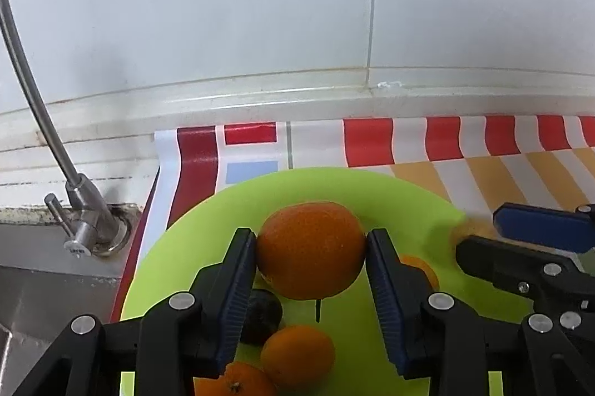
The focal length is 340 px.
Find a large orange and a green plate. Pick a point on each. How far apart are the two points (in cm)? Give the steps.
Large orange: pixel (310, 248), depth ≈ 10.7 cm
Green plate: pixel (421, 223), depth ≈ 20.7 cm
Offset in the image plane ≈ 7.2 cm
Depth offset = 20.7 - 10.7 = 10.0 cm
Total distance = sqrt(offset in the image plane^2 + depth offset^2) = sqrt(7.2^2 + 10.0^2) = 12.3 cm
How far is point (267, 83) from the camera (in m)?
0.269
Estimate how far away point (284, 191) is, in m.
0.225
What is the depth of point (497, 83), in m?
0.289
